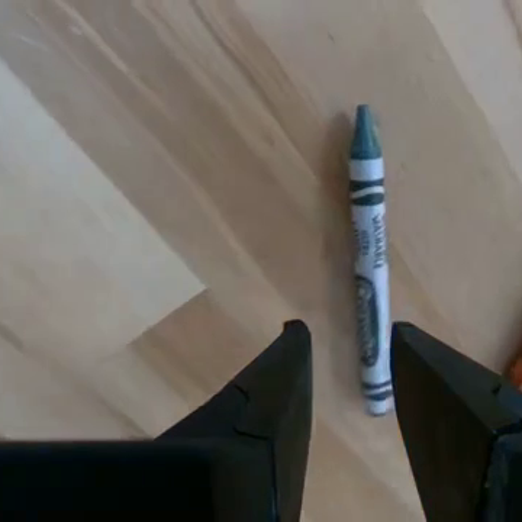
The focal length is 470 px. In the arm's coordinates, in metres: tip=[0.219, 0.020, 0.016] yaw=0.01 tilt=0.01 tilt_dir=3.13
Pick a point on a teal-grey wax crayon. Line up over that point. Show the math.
Teal-grey wax crayon: pixel (369, 257)
Where the gripper would land: (351, 291)
Offset right in the picture ≈ 0.004 m
Offset up in the picture ≈ 0.012 m
Picture right, in the arm's axes = (cos(yaw), sin(yaw)) = (cos(0.01), sin(0.01)) = (1.000, 0.010)
Picture up, in the arm's axes = (-sin(yaw), cos(yaw)) = (-0.010, 1.000)
Move = offset right · picture right + offset up · picture up = 0.004 · (1.000, 0.010) + 0.012 · (-0.010, 1.000) = (0.004, 0.012) m
New position = tip + move = (0.219, 0.020) + (0.004, 0.012) = (0.223, 0.032) m
Distance to move = √(0.004² + 0.012²) = 0.013 m
Lined up before the move (within 0.02 m)? 0.013 < 0.02, so yes
